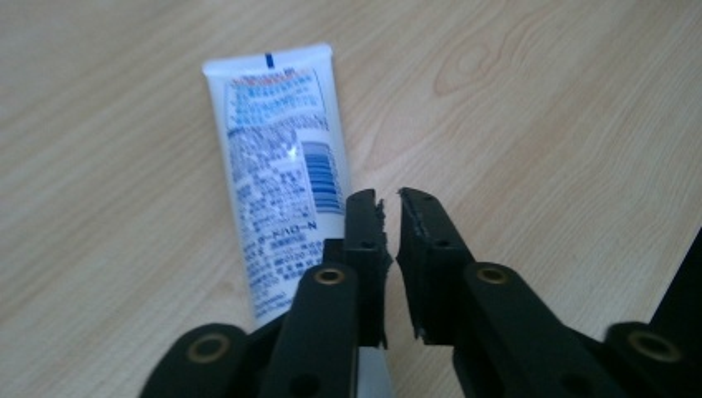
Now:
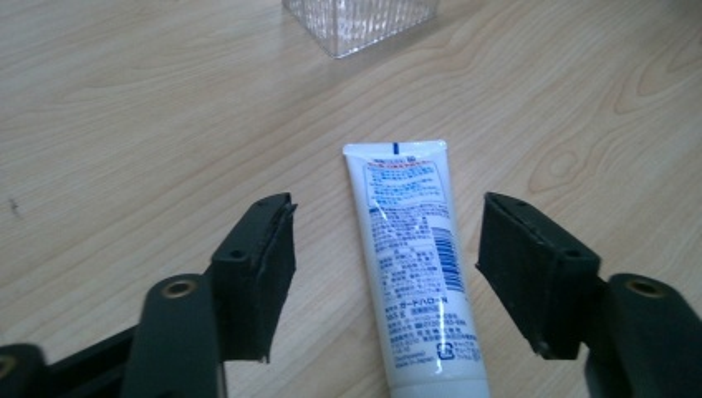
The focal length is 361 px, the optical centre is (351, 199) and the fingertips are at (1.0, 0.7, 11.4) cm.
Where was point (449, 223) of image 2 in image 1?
[328, 135]
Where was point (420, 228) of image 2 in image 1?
[288, 145]
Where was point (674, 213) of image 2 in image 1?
[597, 99]
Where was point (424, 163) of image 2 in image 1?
[303, 72]
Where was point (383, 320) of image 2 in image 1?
[243, 264]
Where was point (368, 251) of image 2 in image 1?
[228, 183]
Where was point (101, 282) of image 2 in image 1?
out of view
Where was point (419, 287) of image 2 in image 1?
[281, 215]
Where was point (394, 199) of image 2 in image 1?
[261, 117]
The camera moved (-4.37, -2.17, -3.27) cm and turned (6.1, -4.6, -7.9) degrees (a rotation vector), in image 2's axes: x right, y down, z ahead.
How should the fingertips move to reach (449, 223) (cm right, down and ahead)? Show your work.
Match in image 1: (328, 135)
Lens distortion: small
Corrected for the turn = (328, 135) rotated by (-6.1, 4.6, 7.9) degrees = (363, 173)
Parallax in x = 363 - 449 = -86 px
Pixels from centre = 363 - 351 = 12 px
Depth = (focal length · move right - pixels from centre · move ahead) / parallax = (361 · (-4.37) - 12 · (-3.27)) / (-86) = (-1577.57 - (-39.24)) / (-86) = -1538.33 / (-86) = 17.9 cm
Right of the camera = (x - centre x) · depth / focal length = (449 - 351) · 17.9 / 361 = 4.9 cm
Down from the camera = (y - centre y) · depth / focal length = (223 - 199) · 17.9 / 361 = 1.2 cm
Offset = (right, down, depth) - fingertips = (4.9, 1.2, 17.9) - (1.0, 0.7, 11.4) = (3.9, 0.5, 6.5) cm
Would closing now pinch that exact spot? no
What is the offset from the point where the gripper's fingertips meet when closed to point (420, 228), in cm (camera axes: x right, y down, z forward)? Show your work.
Match in image 1: (288, 145)
Lens distortion: small
Corrected for the turn = (288, 145) rotated by (-6.1, 4.6, 7.9) degrees = (323, 178)
Parallax in x = 323 - 420 = -97 px
Pixels from centre = 323 - 351 = -28 px
Depth = (focal length · move right - pixels from centre · move ahead) / parallax = (361 · (-4.37) - (-28) · (-3.27)) / (-97) = (-1577.57 - 91.56) / (-97) = -1669.13 / (-97) = 17.2 cm
Right of the camera = (x - centre x) · depth / focal length = (420 - 351) · 17.2 / 361 = 3.3 cm
Down from the camera = (y - centre y) · depth / focal length = (228 - 199) · 17.2 / 361 = 1.4 cm
Offset = (right, down, depth) - fingertips = (3.3, 1.4, 17.2) - (1.0, 0.7, 11.4) = (2.3, 0.7, 5.8) cm
Would closing now pinch that exact spot? no
